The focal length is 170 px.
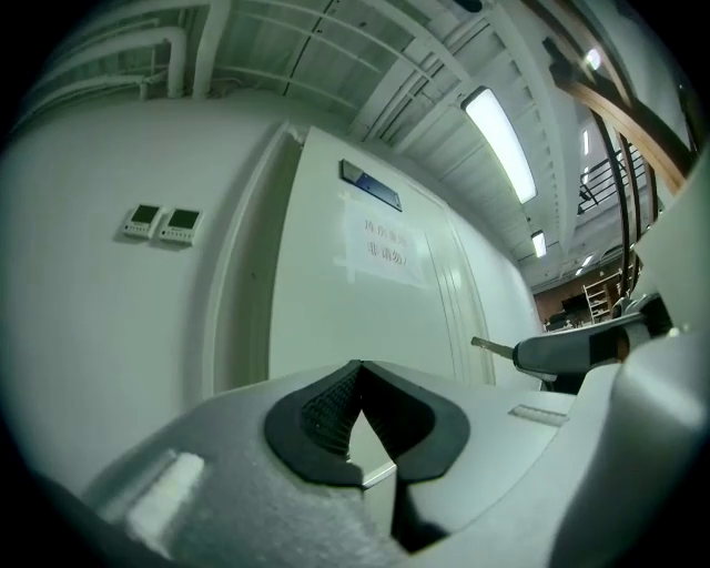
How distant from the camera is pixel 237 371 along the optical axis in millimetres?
229

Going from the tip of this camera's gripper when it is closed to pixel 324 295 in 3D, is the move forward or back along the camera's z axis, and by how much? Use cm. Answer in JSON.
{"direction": "forward", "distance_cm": 21.0}

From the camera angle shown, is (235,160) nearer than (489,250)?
Yes

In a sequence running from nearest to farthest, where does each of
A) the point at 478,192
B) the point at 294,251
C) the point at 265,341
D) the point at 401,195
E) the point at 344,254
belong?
1. the point at 265,341
2. the point at 294,251
3. the point at 344,254
4. the point at 401,195
5. the point at 478,192

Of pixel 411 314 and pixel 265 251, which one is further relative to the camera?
pixel 411 314

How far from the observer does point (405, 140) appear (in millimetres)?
757

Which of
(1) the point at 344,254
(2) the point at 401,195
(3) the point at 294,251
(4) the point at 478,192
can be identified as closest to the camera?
(3) the point at 294,251

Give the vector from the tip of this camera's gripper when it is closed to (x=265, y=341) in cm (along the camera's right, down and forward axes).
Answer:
(-16.0, 4.9, 14.4)

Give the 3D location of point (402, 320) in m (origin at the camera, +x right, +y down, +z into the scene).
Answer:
(0.120, 0.104, 0.423)

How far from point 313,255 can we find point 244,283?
0.476 ft

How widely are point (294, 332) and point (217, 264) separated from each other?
198 millimetres

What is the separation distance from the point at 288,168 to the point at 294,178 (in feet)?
0.385

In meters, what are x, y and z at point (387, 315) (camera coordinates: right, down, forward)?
(0.077, 0.086, 0.399)

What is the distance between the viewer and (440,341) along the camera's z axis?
1.631 feet

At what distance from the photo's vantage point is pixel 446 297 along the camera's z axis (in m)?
0.604

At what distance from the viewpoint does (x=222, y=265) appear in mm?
268

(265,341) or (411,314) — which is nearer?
(265,341)

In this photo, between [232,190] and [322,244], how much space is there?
0.269m

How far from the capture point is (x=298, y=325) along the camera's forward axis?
274mm

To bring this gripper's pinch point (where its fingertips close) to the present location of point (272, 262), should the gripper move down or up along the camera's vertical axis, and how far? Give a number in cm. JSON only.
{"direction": "up", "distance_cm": 9.0}

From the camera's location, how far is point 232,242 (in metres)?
0.292

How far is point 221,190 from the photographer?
307 millimetres

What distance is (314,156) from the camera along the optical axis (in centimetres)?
43.3

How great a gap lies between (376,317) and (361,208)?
0.317 meters

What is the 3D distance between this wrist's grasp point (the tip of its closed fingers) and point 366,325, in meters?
0.250

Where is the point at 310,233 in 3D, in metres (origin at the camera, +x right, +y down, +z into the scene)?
(-0.098, -0.100, 0.343)

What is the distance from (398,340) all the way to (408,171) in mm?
1026
